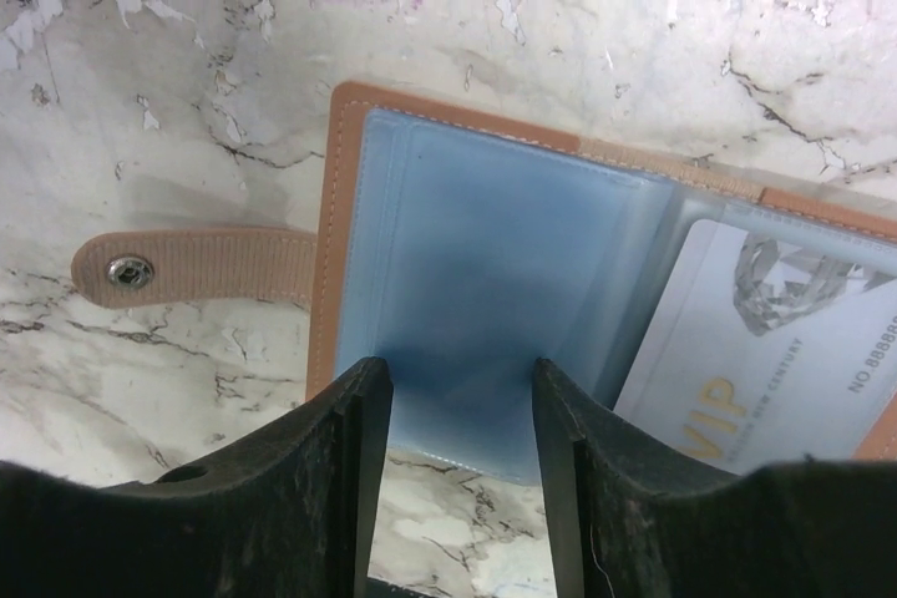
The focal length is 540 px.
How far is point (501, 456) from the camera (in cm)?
16.5
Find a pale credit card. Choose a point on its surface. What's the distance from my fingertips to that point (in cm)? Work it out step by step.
Where the fingertips would meet: pixel (458, 370), depth ≈ 14.9 cm
Pale credit card: pixel (791, 329), depth ≈ 13.2 cm
Ahead = object depth − fingertip depth = 13.2 − 14.9 = -1.7 cm
Right of the fingertips ≈ 8.2 cm
Down from the fingertips ≈ -1.2 cm
Total distance = √(ahead² + right² + down²) = √((-1.7)² + 8.2² + (-1.2)²) = 8.5 cm
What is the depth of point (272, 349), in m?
0.17
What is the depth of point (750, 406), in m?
0.14
